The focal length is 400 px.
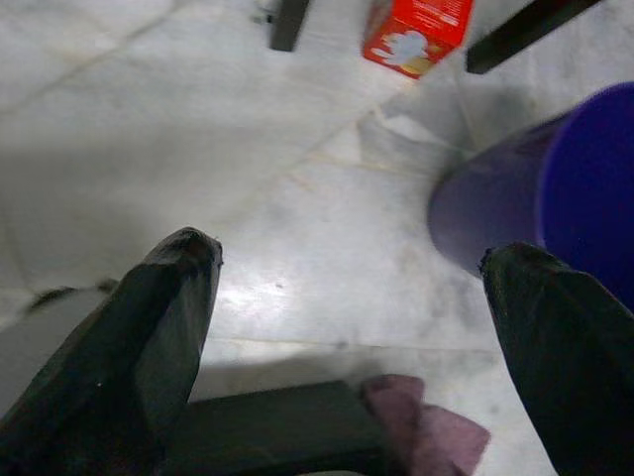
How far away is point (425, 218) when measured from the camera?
27.31 inches

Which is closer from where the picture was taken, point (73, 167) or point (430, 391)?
point (73, 167)

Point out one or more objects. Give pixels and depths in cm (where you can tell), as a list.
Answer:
- small red carton (415, 35): 55.9 cm
- marble floor (297, 198): 64.3 cm
- purple bucket (555, 198)

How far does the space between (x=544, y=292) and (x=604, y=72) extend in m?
0.924

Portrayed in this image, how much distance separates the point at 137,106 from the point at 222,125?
0.122 m

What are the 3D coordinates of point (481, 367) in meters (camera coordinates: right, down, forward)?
(0.301, 0.245, 0.734)

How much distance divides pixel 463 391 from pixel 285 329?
1.153 ft

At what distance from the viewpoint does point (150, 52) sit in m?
0.580

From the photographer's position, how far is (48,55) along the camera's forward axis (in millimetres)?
550

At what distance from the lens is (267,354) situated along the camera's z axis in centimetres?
63.7

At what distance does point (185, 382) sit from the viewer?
7.9 cm

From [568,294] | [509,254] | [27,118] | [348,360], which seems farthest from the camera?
[348,360]

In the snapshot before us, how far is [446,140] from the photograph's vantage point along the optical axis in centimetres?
69.5

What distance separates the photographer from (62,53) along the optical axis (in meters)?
0.554

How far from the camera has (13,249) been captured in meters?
0.554

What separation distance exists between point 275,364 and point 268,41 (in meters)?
0.504

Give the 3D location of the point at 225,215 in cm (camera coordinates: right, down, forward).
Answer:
(-14.1, -2.7, 61.8)

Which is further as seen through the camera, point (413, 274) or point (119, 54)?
point (413, 274)
